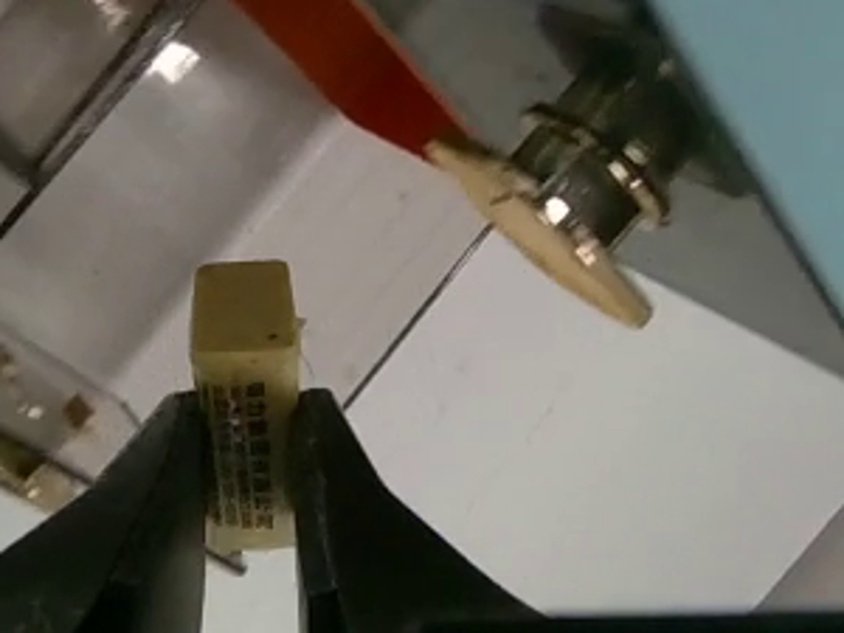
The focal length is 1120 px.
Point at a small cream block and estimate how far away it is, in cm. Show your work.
Location: (248, 324)
Edge pixels: (246, 263), (246, 552)
Apparent size = 552 - 263 = 289 px
Real size ≈ 3.9 cm
Depth = focal length × real size / apparent size = 1120 × 3.9 / 289 = 15.1 cm
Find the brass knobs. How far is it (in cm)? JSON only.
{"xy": [541, 226], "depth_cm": 14.7}
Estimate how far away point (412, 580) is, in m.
0.083
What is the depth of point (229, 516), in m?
0.147
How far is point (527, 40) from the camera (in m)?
0.133
